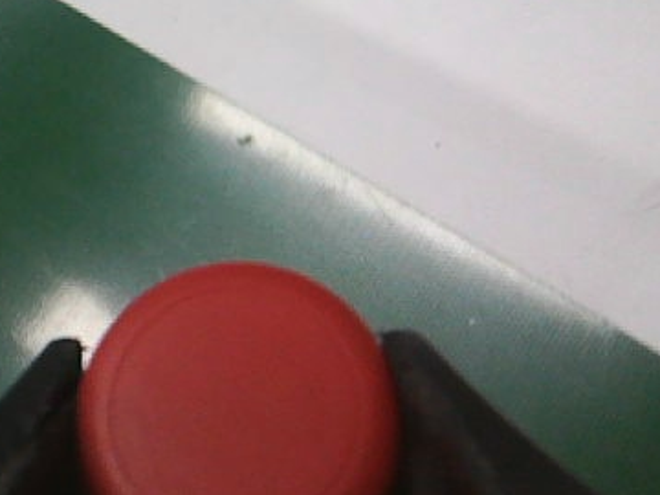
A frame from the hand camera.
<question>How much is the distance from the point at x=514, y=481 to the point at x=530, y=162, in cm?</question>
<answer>Around 20.8 cm.</answer>
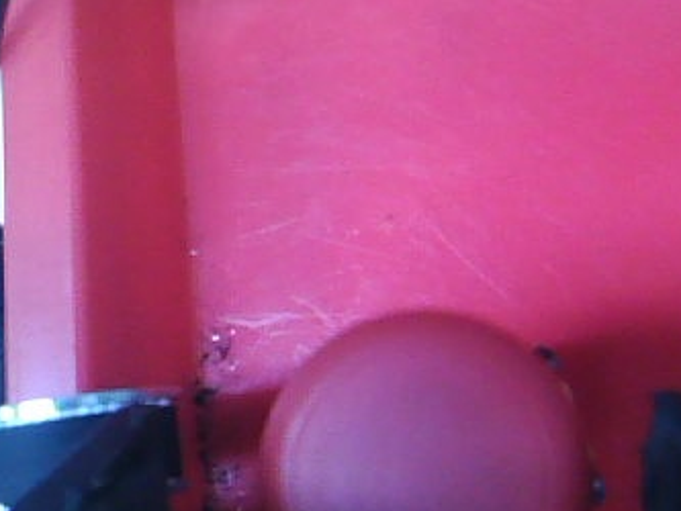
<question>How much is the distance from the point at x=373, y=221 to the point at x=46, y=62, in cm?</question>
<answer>Around 6.7 cm.</answer>
